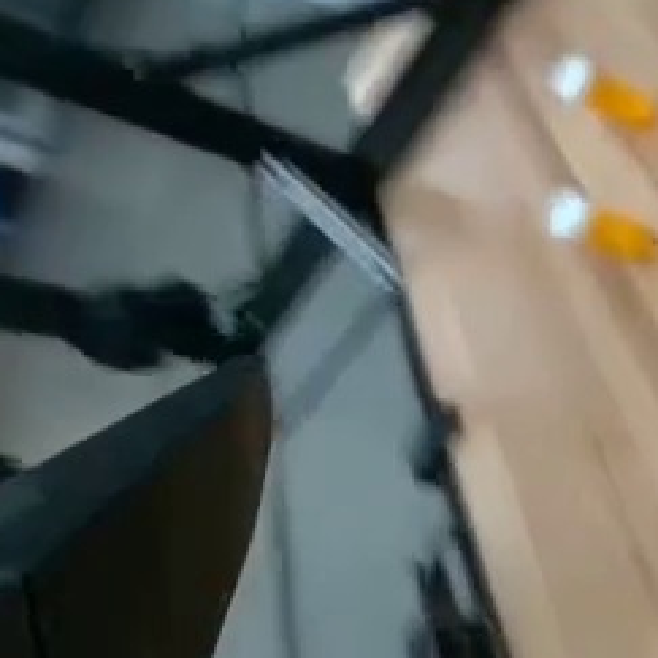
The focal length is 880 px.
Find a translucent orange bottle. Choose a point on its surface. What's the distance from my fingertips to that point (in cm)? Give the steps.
Where the fingertips would meet: pixel (543, 389), depth ≈ 10.9 cm
Translucent orange bottle: pixel (583, 85), depth ≈ 49.6 cm
Forward = object depth - fingertip depth = 49.6 - 10.9 = 38.7 cm
Right of the fingertips ≈ 6.0 cm
Down from the fingertips ≈ -10.7 cm
Total distance = √(forward² + right² + down²) = √(38.7² + 6.0² + (-10.7)²) = 40.6 cm
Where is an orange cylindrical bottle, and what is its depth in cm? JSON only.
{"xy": [621, 236], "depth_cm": 48.1}
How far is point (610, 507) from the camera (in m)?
0.464
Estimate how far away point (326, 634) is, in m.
2.122
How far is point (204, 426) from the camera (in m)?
0.085
